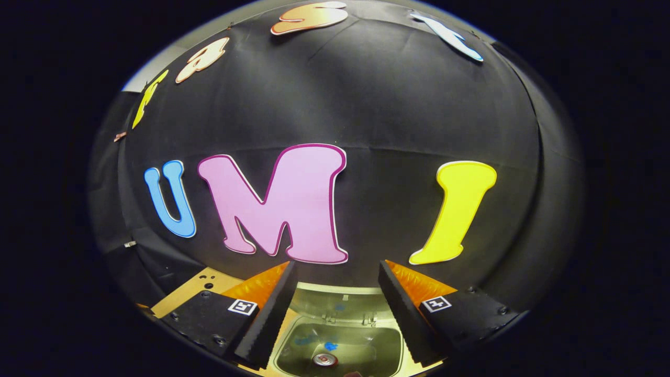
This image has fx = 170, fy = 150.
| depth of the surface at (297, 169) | 286 millimeters |
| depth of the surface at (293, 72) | 225 millimeters |
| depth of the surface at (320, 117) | 254 millimeters |
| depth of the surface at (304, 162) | 280 millimeters |
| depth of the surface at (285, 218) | 327 millimeters |
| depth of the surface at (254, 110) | 254 millimeters |
